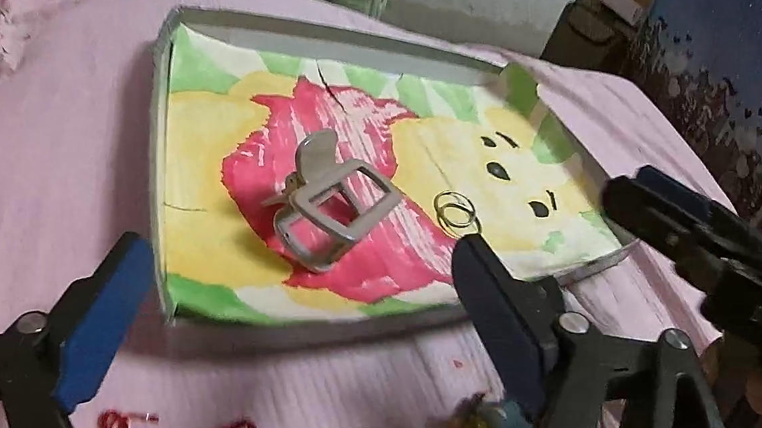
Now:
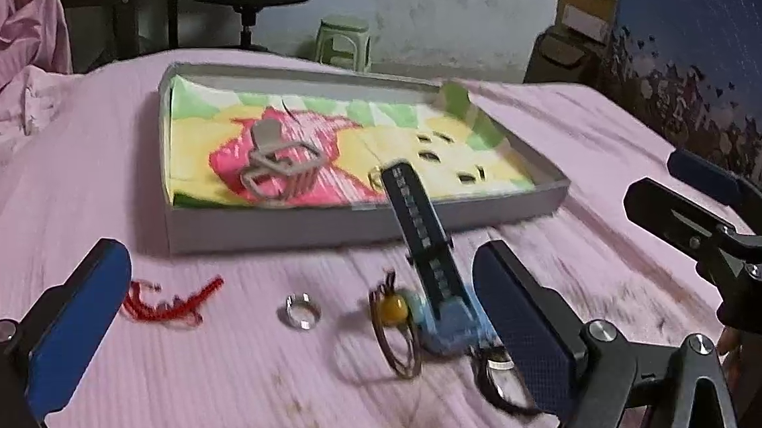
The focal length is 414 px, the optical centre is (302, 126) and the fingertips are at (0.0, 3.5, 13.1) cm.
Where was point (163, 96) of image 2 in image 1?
[160, 58]
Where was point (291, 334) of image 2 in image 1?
out of view
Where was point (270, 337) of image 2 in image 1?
out of view
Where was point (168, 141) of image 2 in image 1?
[164, 137]
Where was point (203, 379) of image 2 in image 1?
out of view
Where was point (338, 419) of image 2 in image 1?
out of view
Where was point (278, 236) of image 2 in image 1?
[325, 334]
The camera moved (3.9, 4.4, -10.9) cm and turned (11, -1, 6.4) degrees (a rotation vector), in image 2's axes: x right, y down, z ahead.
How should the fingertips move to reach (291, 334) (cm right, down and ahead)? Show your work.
In image 1: out of view, so can't triangulate
Depth ≈ 19.0 cm
Right of the camera ≈ -0.5 cm
Down from the camera ≈ 10.5 cm
From the fingertips = (right, down, depth) − fingertips = (-0.5, 10.5, 19.0) − (0.0, 3.5, 13.1) = (-0.5, 7.0, 5.9) cm
Would closing now pinch that exact spot? no
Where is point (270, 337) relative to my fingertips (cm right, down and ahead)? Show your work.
In image 1: out of view, so can't triangulate
Depth ≈ 18.5 cm
Right of the camera ≈ -1.6 cm
Down from the camera ≈ 10.4 cm
From the fingertips = (right, down, depth) − fingertips = (-1.6, 10.4, 18.5) − (0.0, 3.5, 13.1) = (-1.6, 6.9, 5.4) cm
Would closing now pinch that exact spot? no
